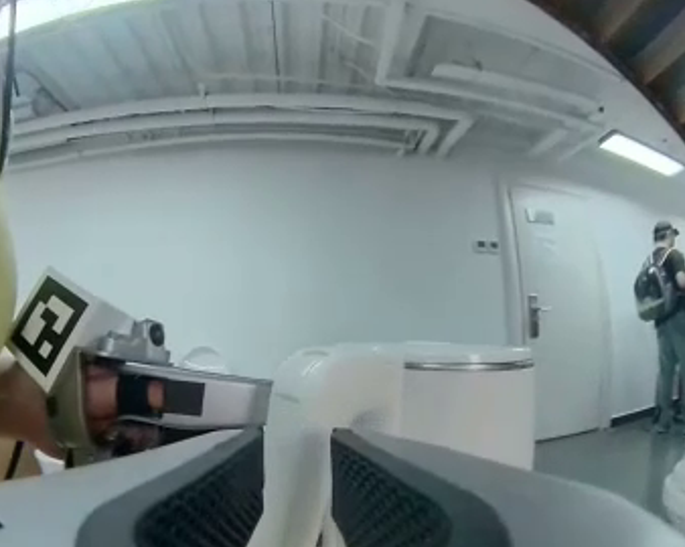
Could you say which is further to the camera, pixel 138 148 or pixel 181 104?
pixel 138 148

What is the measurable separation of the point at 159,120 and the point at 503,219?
2.745 meters

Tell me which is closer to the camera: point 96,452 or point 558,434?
point 96,452

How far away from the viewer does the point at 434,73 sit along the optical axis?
66.10 inches

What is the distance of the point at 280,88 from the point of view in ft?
6.771

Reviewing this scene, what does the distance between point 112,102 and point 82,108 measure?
1.014 feet

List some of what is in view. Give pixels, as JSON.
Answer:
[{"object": "handle", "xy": [288, 537]}]

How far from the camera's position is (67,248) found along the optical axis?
1.906m

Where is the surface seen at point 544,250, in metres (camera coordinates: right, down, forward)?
(1.701, -0.204, 2.415)

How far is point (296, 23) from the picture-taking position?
1570 mm

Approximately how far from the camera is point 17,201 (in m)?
1.925

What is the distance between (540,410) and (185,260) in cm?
291.5

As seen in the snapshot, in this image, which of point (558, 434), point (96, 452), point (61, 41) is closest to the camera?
point (96, 452)

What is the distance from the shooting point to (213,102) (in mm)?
1827

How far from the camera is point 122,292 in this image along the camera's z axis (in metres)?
1.903

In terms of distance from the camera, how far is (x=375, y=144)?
2306mm

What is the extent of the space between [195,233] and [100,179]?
1.108 m

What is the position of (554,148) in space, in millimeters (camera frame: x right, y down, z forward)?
(1940, -1122, 2478)
